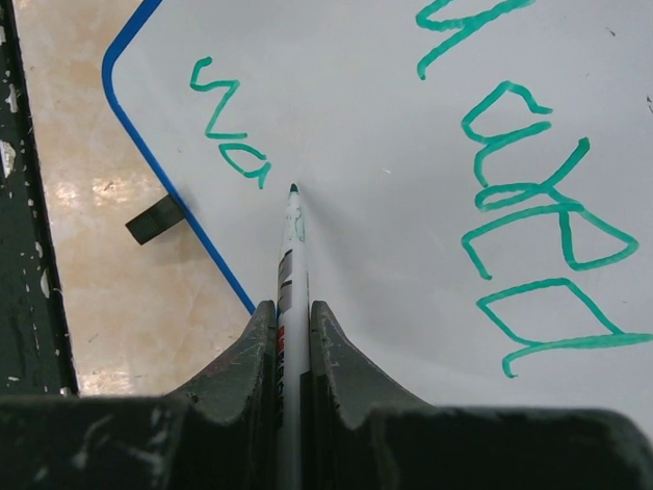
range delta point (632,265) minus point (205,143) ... -5.1 cm
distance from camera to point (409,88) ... 14.8 cm
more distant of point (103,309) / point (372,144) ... Point (103,309)
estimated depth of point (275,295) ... 22.3 cm
